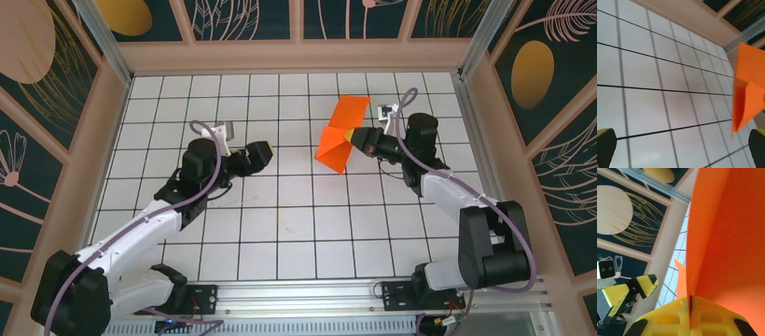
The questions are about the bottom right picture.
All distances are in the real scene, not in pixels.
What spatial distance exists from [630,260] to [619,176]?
44.7 cm

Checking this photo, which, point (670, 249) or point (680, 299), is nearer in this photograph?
point (680, 299)

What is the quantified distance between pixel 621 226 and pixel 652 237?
17.2cm

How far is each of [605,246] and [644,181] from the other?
0.413 meters

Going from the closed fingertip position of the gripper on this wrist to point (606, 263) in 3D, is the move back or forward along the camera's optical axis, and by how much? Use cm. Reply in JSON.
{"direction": "forward", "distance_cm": 23.1}

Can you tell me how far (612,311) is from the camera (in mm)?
251

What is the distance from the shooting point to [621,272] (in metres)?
0.755

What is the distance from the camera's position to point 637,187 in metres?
0.776

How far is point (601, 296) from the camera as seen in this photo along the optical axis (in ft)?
0.790

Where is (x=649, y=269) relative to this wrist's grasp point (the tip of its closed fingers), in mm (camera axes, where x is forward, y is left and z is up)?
(707, 189, -64)

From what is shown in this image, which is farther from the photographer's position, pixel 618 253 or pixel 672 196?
pixel 672 196

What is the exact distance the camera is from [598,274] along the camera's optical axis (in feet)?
1.008

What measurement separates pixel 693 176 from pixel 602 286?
594 millimetres

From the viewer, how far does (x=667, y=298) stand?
25.82 inches

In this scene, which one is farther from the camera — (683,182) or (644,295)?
(683,182)

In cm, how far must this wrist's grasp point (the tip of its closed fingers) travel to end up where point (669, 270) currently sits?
67.2

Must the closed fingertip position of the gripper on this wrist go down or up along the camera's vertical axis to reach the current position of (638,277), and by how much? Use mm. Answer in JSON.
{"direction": "down", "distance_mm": 30}

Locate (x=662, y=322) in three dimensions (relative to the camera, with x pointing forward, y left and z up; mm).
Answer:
(69, 9, -35)

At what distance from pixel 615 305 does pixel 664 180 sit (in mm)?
722

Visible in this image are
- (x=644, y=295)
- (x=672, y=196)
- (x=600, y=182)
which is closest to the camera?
(x=644, y=295)

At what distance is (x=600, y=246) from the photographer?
2.367 ft

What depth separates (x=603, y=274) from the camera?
1.026 feet

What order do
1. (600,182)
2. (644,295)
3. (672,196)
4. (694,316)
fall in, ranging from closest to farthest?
1. (694,316)
2. (644,295)
3. (600,182)
4. (672,196)

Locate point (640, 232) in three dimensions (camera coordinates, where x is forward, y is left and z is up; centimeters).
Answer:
(78.7, 22.6, 10.7)

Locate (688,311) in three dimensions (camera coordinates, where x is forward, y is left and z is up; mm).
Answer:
(68, -4, -30)

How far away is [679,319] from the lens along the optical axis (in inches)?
2.68

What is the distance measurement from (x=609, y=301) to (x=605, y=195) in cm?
67.2
